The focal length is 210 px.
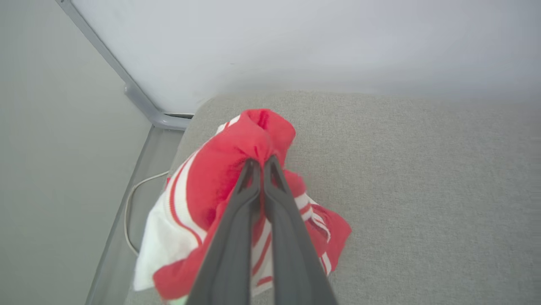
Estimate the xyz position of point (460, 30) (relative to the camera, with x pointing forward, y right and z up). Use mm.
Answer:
(366, 357, 216)

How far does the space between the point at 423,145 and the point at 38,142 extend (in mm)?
724

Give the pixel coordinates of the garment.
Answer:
(236, 169)

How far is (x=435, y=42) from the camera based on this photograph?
0.399 m

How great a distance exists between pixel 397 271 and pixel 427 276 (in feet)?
0.107

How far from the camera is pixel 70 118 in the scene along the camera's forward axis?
1.541 ft

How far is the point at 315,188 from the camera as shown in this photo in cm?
28.2

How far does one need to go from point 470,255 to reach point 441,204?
0.062 m

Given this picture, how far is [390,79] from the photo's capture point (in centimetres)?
50.1

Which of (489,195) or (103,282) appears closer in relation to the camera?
(489,195)

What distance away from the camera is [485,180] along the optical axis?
265 mm

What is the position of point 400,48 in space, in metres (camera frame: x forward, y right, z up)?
(0.431, 0.279, 0.208)

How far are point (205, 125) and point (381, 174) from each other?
29.4cm

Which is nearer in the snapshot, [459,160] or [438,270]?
[438,270]

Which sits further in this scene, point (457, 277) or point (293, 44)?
point (293, 44)

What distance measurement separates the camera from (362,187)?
10.90 inches

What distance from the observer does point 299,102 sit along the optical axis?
37.5 centimetres

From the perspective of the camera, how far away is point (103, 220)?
0.552 meters
